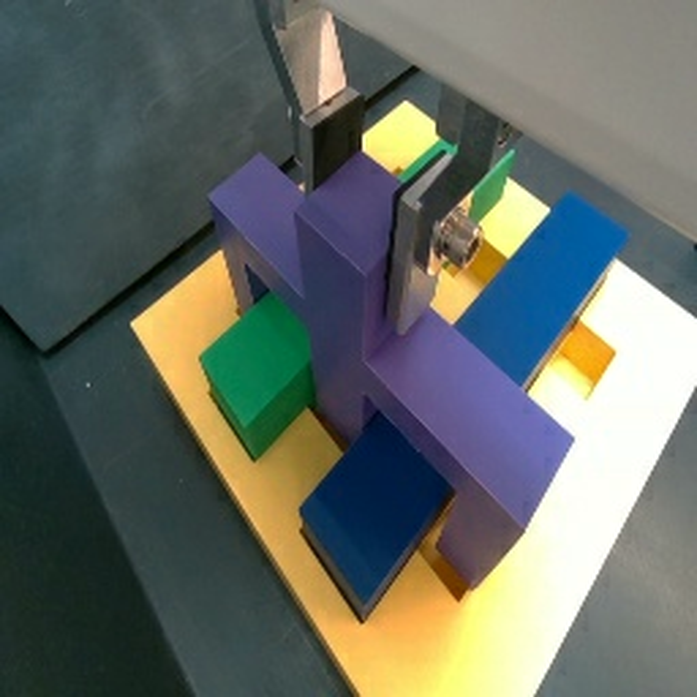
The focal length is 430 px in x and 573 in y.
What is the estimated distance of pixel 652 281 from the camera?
314 mm

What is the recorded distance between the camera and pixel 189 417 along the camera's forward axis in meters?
0.213

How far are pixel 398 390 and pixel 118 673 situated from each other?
152 millimetres

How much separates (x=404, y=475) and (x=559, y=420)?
0.093 m

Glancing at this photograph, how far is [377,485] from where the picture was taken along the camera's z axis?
16.6 centimetres

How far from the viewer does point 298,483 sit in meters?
0.197

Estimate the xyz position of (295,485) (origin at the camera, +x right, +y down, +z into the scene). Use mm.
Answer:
(-21, 47, 197)

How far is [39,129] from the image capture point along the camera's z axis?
0.907 feet

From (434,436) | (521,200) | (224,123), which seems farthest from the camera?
(224,123)

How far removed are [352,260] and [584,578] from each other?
0.480 ft

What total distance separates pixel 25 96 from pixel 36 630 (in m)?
0.247

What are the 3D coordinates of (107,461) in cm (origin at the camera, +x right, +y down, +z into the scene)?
(-14.3, 5.1, 26.0)

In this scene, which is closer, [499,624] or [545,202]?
[499,624]

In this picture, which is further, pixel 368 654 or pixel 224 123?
pixel 224 123

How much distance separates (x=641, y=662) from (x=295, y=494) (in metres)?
0.184

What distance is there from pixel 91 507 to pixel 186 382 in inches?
3.20

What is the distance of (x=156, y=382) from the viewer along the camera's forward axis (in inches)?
11.13

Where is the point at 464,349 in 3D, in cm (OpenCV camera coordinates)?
(4.2, 0.0, 14.4)

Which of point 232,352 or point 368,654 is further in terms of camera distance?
point 232,352

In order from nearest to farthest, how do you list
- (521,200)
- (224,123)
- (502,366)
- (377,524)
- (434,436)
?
(434,436) → (377,524) → (502,366) → (521,200) → (224,123)

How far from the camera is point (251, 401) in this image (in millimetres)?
184

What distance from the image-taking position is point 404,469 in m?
0.169

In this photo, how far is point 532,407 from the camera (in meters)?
0.135
